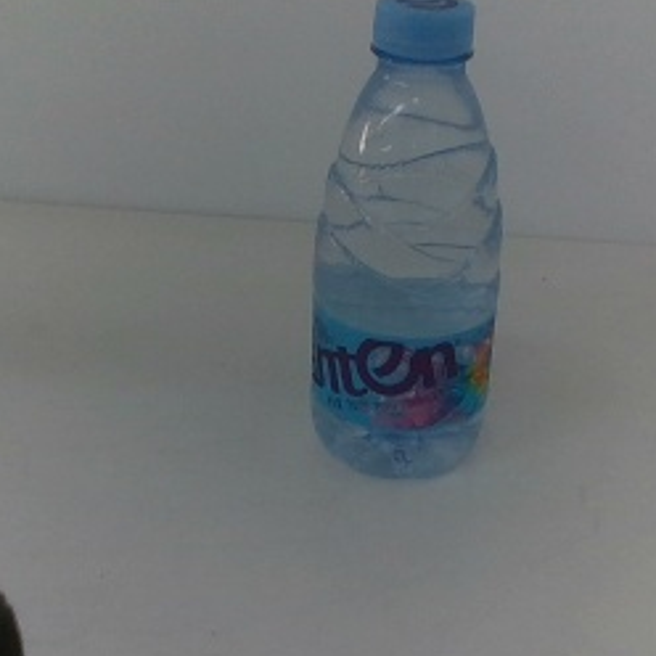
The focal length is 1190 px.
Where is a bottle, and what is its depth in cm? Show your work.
Position in the image: (413, 220)
Edge pixels: (319, 229), (501, 239)
Span in pixels = sqrt((501 - 319)^2 + (239 - 229)^2) = 182 px
Actual span ≈ 6.2 cm
Depth = focal length * actual span / span in pixels = 1190 * 6.2 / 182 = 40.5 cm
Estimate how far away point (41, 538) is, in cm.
39.9
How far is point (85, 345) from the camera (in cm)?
51.5
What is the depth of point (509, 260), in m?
0.612
